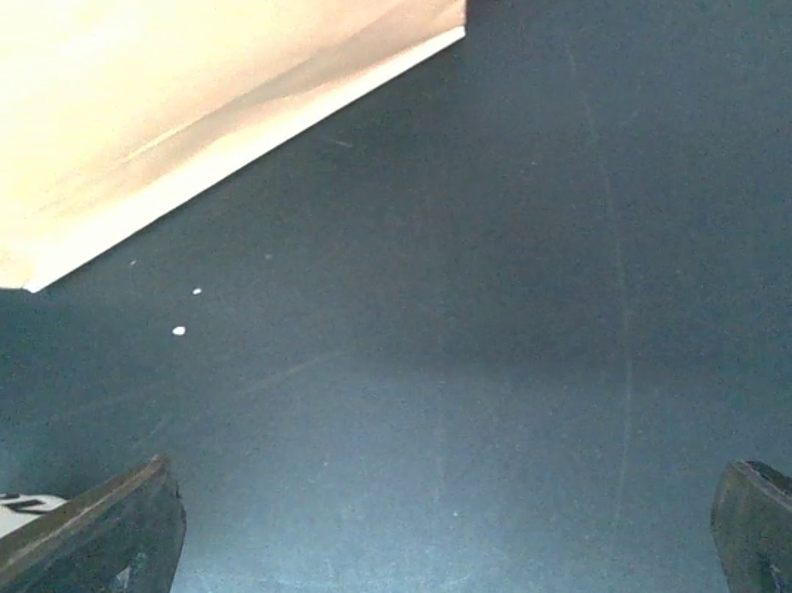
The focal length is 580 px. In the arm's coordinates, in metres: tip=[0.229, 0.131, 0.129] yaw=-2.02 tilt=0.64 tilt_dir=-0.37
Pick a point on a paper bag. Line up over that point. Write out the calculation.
Paper bag: at (138, 65)
Spot straight below the gripper: (467, 442)
Gap right in the picture ≈ -0.080 m
Gap up in the picture ≈ 0.100 m
Picture right, in the arm's axes = (cos(yaw), sin(yaw)) = (cos(-2.02), sin(-2.02)) = (-0.434, -0.901)
Picture up, in the arm's axes = (-sin(yaw), cos(yaw)) = (0.901, -0.434)
Move = gap right × picture right + gap up × picture up = -0.080 × (-0.434, -0.901) + 0.100 × (0.901, -0.434) = (0.125, 0.029) m
Target = tip + move = (0.229, 0.131) + (0.125, 0.029) = (0.354, 0.160) m
Distance to move = √(0.125² + 0.029²) = 0.128 m
Lined up to begin with (within 0.02 m)? 0.128 ≥ 0.02, so no
